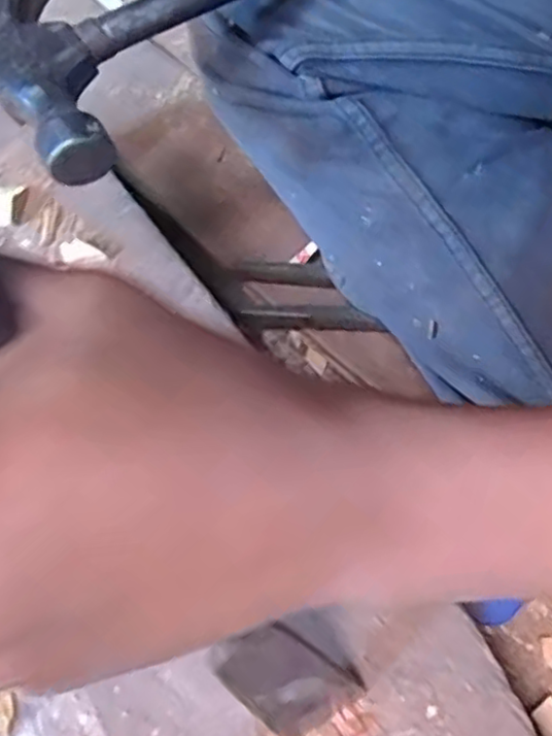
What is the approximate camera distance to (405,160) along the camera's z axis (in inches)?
12.76

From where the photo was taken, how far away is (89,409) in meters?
0.138

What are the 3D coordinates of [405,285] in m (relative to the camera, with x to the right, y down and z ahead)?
(0.071, -0.046, 0.359)

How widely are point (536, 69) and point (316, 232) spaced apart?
0.153 meters

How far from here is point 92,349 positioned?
0.151 meters

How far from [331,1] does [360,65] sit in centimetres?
3.4

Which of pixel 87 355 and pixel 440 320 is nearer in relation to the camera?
pixel 87 355

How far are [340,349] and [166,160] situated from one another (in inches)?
8.12

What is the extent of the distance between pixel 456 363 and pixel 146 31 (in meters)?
0.221

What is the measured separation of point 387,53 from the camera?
0.324 m

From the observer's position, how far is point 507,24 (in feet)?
1.027

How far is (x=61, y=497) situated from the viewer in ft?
0.439

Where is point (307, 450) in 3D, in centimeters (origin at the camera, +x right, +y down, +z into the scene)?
(0.8, 1.6, 14.9)

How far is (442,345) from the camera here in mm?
362

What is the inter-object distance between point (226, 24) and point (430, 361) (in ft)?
0.682

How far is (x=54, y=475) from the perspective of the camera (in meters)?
0.133

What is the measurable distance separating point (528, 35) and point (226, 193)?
0.254 m

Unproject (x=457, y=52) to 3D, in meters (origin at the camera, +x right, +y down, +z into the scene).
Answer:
(0.092, -0.161, 0.319)

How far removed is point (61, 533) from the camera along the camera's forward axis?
0.135 meters
